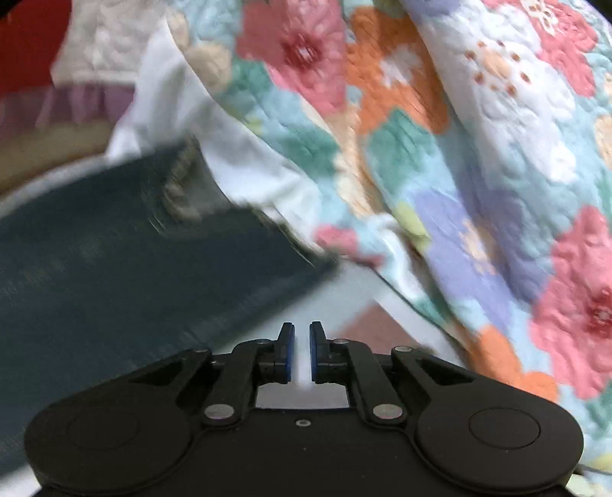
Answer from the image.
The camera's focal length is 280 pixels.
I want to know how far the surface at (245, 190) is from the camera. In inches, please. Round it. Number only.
9
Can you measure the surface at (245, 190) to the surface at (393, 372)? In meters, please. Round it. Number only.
0.19
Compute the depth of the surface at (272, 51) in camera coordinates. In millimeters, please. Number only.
195
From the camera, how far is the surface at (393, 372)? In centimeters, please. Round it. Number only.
9
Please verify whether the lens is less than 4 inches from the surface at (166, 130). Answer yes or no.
No.
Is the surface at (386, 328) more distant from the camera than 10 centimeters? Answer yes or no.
Yes.
